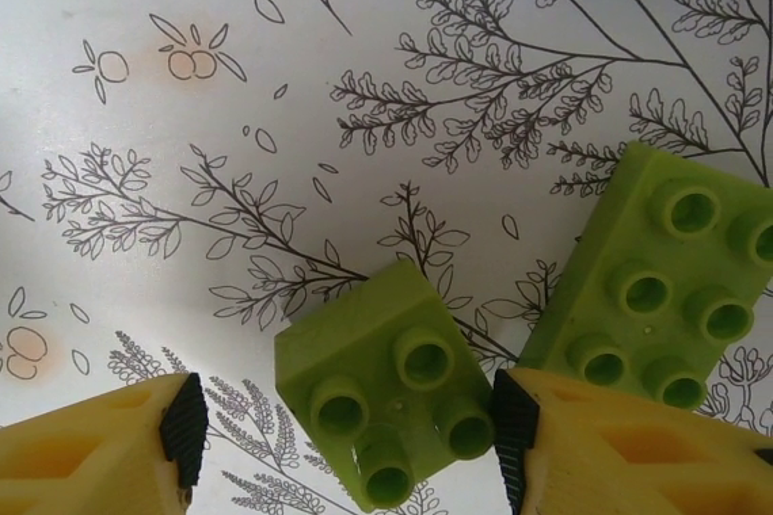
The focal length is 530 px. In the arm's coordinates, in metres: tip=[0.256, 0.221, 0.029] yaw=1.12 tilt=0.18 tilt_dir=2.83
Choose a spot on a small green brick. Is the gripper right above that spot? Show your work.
Small green brick: at (387, 399)
Where the gripper would land: (349, 396)
Error right in the picture ≈ 0.007 m
Error up in the picture ≈ -0.001 m
Picture right, in the arm's axes = (cos(yaw), sin(yaw)) = (cos(1.12), sin(1.12)) = (0.436, 0.900)
Picture up, in the arm's axes = (-sin(yaw), cos(yaw)) = (-0.900, 0.436)
Move = error right · picture right + error up · picture up = 0.007 · (0.436, 0.900) + (-0.001) · (-0.900, 0.436) = (0.004, 0.006) m
New position = tip + move = (0.256, 0.221) + (0.004, 0.006) = (0.260, 0.227) m
Distance to move = √(0.004² + 0.006²) = 0.007 m
Lined up (within 0.02 m)? 0.007 < 0.02, so yes
